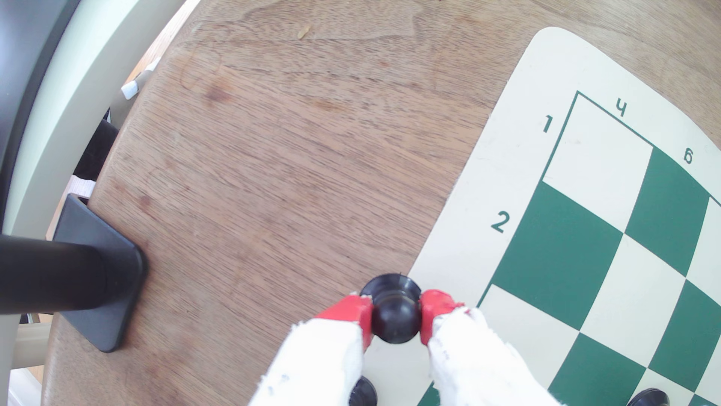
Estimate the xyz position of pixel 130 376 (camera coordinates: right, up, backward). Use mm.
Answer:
(-94, -62, -140)

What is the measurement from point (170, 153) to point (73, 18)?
0.399 feet

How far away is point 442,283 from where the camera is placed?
140 mm

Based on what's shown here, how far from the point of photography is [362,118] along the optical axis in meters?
0.148

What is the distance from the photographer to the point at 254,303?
5.61 inches

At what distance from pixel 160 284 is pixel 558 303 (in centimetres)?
13.5

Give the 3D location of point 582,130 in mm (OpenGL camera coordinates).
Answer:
(70, 28, -144)

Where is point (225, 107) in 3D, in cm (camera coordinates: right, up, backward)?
(-5.3, 3.6, -15.0)

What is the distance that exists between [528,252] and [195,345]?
4.53 inches

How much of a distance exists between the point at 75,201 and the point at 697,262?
0.802ft

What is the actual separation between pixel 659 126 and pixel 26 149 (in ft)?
0.937

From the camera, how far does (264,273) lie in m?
0.143

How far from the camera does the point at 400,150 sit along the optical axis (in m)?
0.146

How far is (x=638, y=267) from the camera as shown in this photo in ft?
0.455

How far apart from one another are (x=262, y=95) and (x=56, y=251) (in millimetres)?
91

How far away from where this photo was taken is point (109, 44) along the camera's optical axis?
16.8cm

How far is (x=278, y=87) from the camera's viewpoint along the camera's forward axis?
0.492 feet

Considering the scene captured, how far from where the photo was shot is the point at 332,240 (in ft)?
0.472
